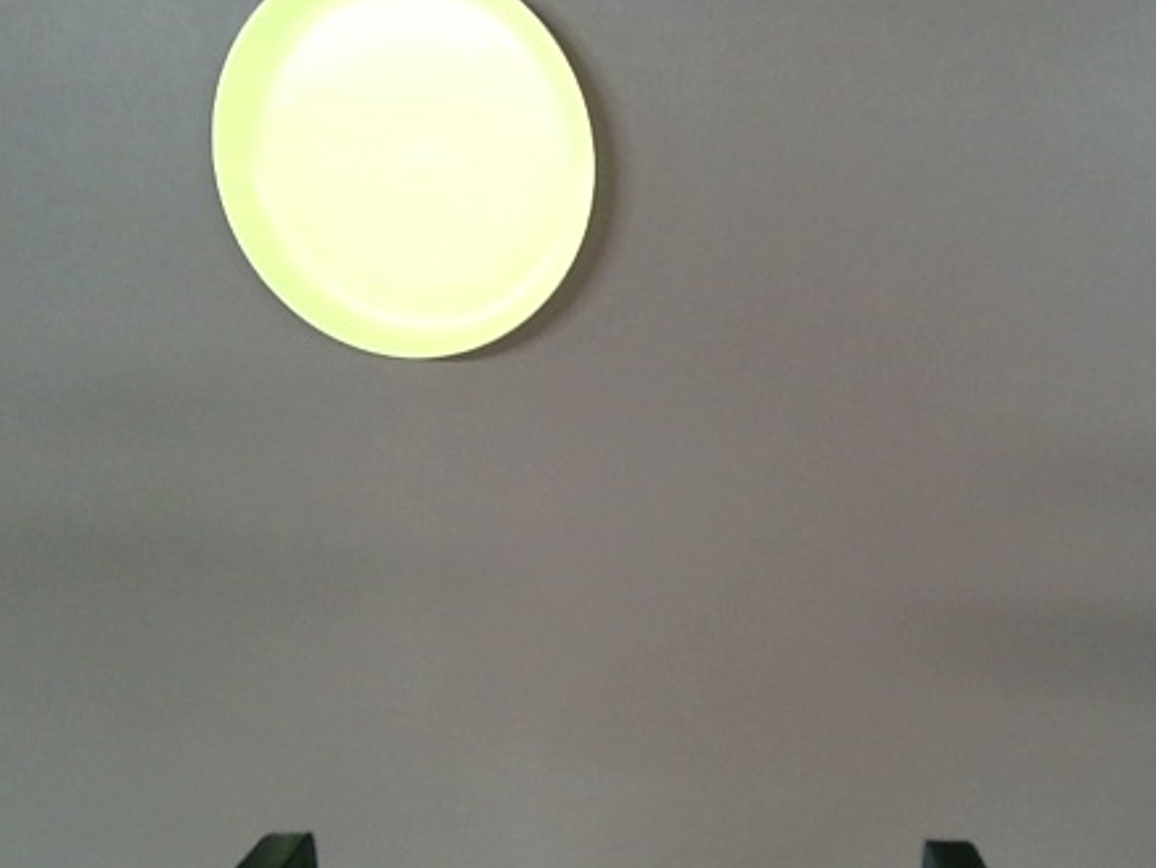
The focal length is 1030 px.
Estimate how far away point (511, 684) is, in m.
0.574
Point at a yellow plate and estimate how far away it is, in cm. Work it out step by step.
Pixel: (403, 133)
Edges: (259, 7), (547, 296)
Apparent size = √((547 - 259)² + (296 - 7)²) = 408 px
Physical size ≈ 18.5 cm
Depth = focal length · physical size / apparent size = 1030 · 18.5 / 408 = 46.7 cm
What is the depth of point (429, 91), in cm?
48.3
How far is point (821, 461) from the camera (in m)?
0.523
